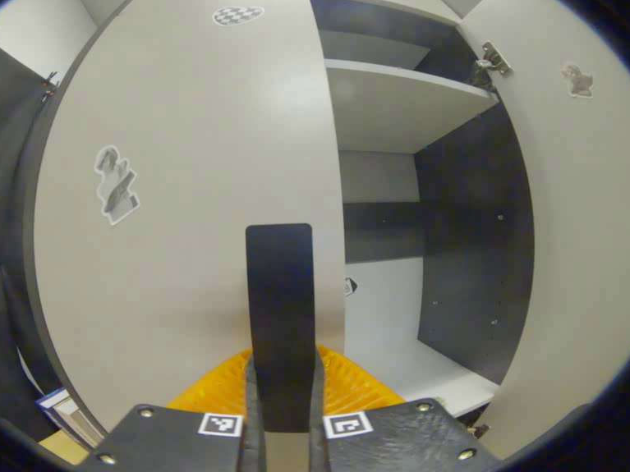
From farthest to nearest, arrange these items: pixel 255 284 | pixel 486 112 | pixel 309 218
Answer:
pixel 486 112, pixel 309 218, pixel 255 284

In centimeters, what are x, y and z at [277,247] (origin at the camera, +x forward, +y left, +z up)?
(11.7, 1.7, -0.6)

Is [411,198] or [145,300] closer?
[145,300]

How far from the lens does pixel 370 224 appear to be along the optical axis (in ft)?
1.67

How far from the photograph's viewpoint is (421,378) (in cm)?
34.4

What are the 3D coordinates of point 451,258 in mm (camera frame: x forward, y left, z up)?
(424, -244, -47)

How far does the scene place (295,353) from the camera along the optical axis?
117 millimetres

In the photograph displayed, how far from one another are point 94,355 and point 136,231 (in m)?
0.13

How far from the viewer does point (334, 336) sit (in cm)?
16.1

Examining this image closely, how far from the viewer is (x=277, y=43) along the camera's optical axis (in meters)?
0.17

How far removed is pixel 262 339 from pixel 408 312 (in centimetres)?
47.9

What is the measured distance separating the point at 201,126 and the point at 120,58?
0.15 metres

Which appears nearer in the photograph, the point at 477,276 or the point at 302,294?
the point at 302,294

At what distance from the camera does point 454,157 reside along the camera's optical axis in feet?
1.25

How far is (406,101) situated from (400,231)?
0.29m

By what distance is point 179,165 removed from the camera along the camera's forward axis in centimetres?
15.1

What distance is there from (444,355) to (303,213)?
1.522 ft

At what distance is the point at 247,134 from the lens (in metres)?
0.16

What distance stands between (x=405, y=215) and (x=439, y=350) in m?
0.32

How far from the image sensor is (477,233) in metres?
0.35

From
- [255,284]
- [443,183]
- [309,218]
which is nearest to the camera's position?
[255,284]

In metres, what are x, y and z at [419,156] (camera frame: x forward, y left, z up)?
(0.487, -0.218, 0.180)

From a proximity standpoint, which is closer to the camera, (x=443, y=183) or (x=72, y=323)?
(x=72, y=323)
